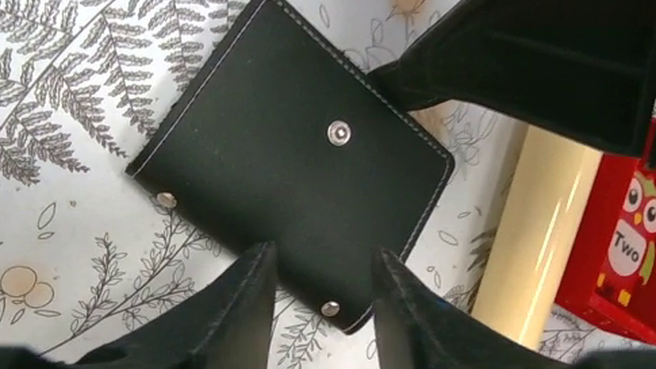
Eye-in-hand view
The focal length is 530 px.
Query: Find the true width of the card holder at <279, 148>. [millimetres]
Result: Approx. 103 millimetres.
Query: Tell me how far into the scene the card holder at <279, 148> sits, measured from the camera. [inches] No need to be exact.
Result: Approx. 7 inches.
